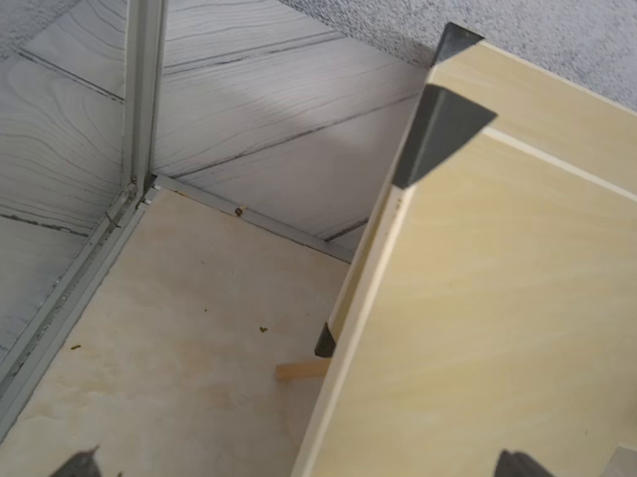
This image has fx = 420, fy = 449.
Before grasping the black corner cap at column 449, row 119, what lateral and vertical alignment move is needed (centimetres)? Reply in plain English. 5.9cm right and 5.3cm up to line up with the black corner cap at column 449, row 119.
How much farther forward along the approach axis is the black corner cap at column 449, row 119 than the fingertips (centimetres)? Tell me briefly. I'd say 9.0cm.
